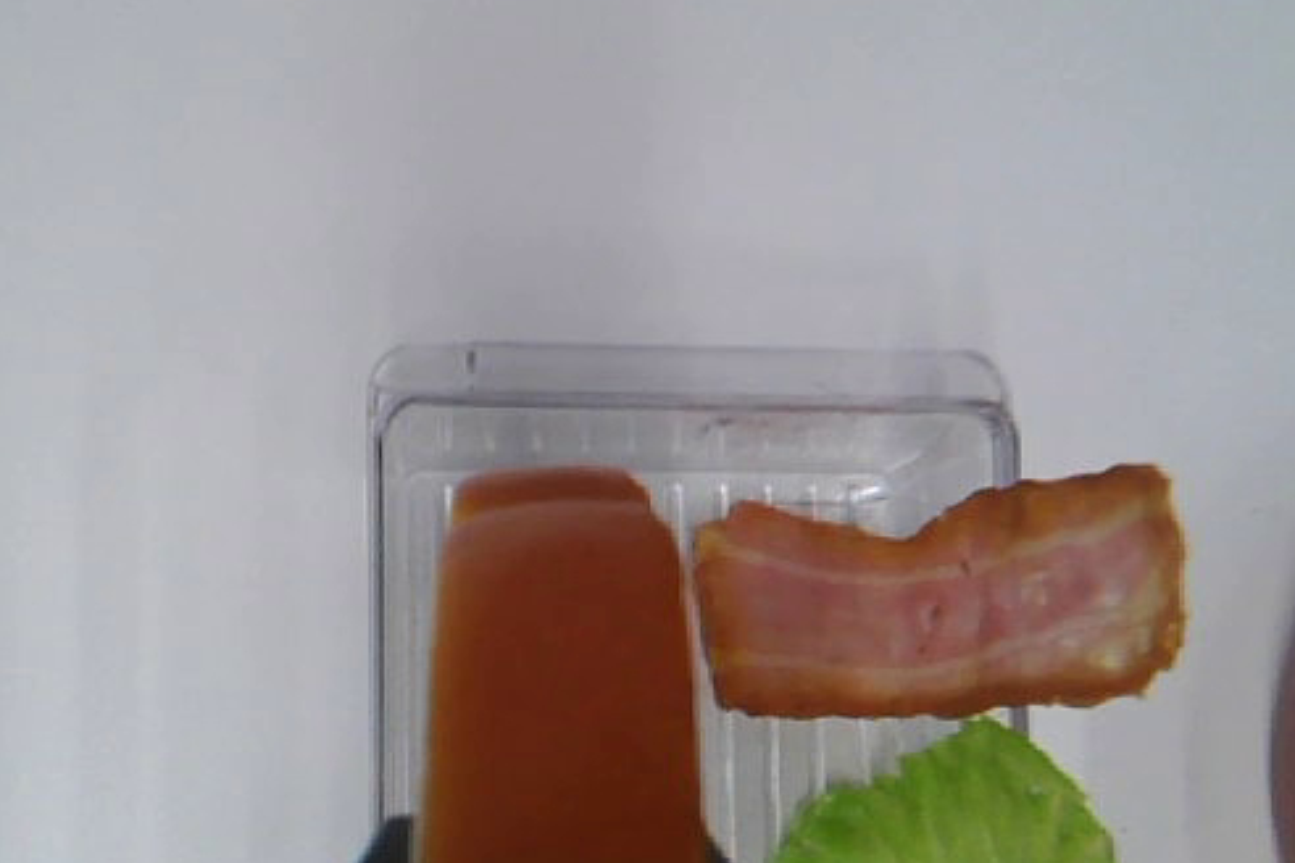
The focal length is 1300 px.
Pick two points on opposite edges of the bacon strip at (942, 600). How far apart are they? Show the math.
Physical size ≈ 4.4 cm
Edge pixels: (935, 519), (954, 718)
Apparent size = √((954 − 935)² + (718 − 519)²) = 200 px
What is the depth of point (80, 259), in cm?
29.9
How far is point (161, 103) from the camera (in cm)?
30.5
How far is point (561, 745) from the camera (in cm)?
8.2
